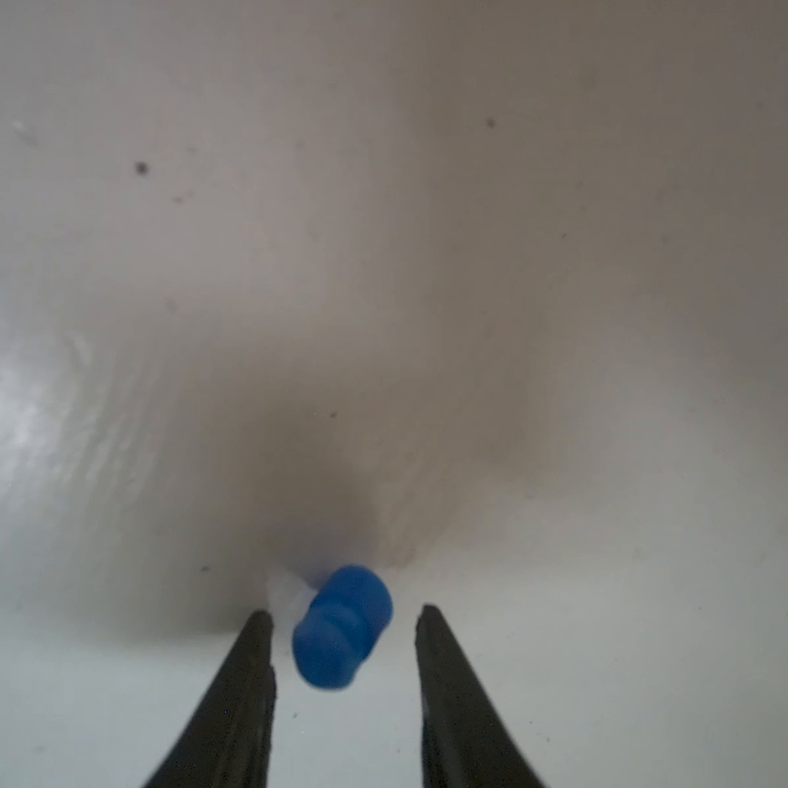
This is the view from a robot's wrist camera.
How far is the fingertip position from the blue stopper near (337, 633)? Tell me briefly.
Answer:
About 1.0 centimetres from the blue stopper near (337, 633).
